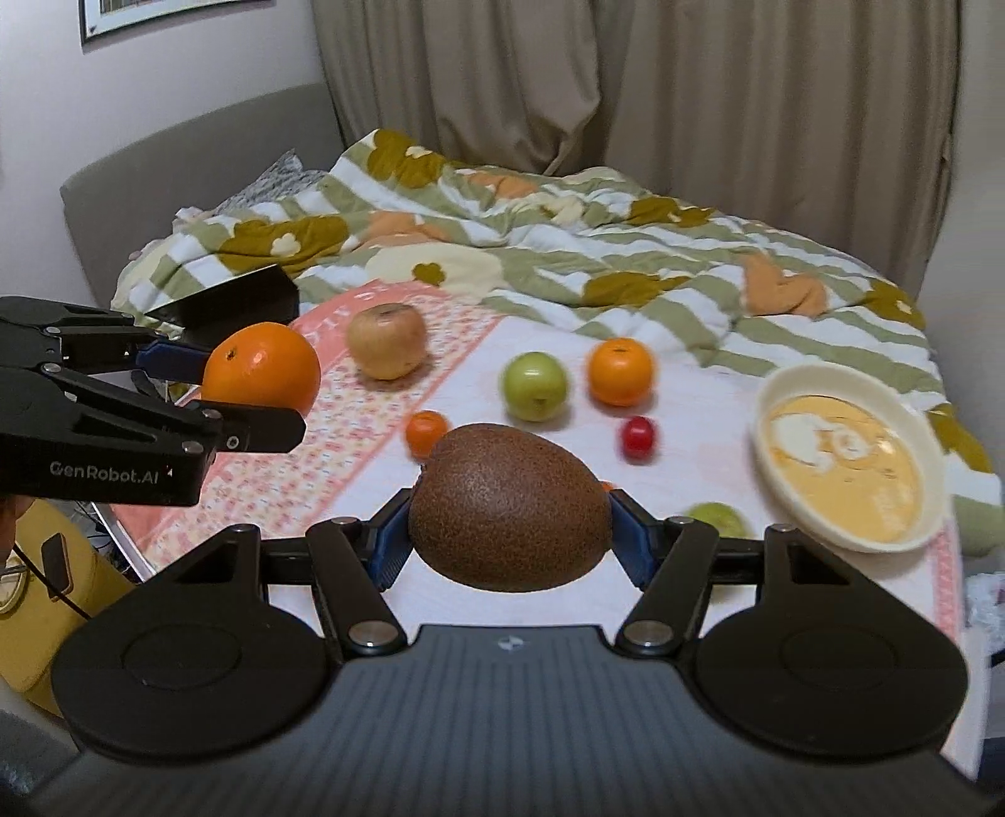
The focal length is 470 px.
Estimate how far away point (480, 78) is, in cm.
124.9
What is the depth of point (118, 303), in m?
0.83
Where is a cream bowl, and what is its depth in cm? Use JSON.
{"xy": [846, 384], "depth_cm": 35.7}
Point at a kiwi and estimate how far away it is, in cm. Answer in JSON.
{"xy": [507, 511], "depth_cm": 11.2}
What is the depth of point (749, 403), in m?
0.38
